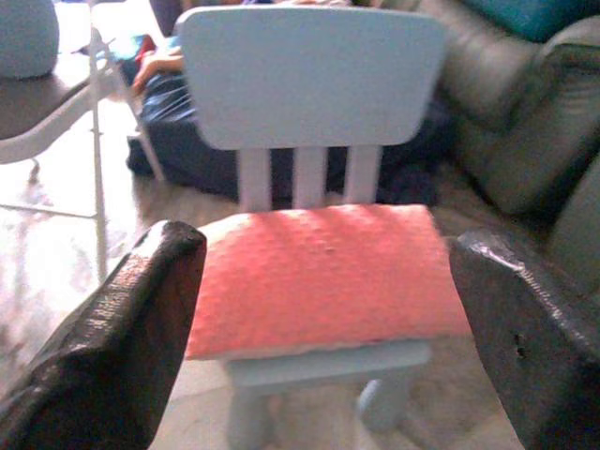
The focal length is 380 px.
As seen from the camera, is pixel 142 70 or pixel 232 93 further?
pixel 142 70

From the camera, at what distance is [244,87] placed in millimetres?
482

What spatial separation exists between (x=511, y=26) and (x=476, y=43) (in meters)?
0.08

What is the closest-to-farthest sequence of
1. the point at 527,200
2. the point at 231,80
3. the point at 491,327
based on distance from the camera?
the point at 491,327, the point at 231,80, the point at 527,200

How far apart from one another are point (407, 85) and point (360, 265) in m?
0.26

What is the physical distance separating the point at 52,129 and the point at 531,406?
754 mm

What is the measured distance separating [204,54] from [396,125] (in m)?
0.28

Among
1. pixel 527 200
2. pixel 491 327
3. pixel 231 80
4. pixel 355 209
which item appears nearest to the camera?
pixel 491 327

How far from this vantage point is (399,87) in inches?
20.77

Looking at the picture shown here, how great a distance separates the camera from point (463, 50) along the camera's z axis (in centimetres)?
100.8

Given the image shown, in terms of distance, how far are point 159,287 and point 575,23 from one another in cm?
104.7

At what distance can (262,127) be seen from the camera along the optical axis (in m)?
0.52

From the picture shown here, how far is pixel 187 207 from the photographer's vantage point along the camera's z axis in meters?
0.98

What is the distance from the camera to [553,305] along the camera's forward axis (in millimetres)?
65

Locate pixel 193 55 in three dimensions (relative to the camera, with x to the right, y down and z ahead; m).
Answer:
(-0.129, -0.197, 0.447)

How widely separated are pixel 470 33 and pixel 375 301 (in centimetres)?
86.1

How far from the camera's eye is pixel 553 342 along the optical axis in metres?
0.06

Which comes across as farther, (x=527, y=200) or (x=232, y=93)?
(x=527, y=200)

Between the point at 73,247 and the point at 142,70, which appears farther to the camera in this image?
the point at 142,70

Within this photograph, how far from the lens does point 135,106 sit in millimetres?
976

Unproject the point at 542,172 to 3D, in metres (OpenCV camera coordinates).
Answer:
(0.568, -0.123, 0.908)

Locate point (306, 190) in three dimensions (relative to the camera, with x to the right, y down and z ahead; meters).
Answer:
(0.004, -0.052, 0.594)

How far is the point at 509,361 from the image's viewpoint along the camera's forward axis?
0.245 feet
